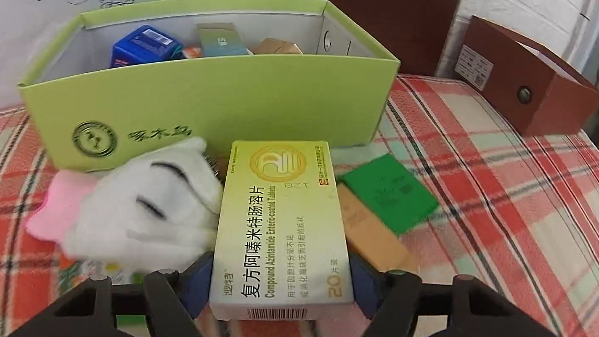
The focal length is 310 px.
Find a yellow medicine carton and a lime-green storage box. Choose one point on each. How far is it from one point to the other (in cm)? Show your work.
Yellow medicine carton: pixel (281, 254), depth ~ 13.7 cm
Lime-green storage box: pixel (96, 116), depth ~ 18.4 cm
Gap across the image ~ 14.7 cm
Depth gap = 18.4 - 13.7 = 4.7 cm
Straight-line distance = sqrt(gap across the image**2 + depth gap**2) = sqrt(14.7**2 + 4.7**2) = 15.4 cm
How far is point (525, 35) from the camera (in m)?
0.435
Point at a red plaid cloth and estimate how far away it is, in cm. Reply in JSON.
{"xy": [529, 215], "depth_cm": 25.2}
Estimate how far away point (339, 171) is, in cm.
25.5
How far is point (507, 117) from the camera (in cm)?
36.0
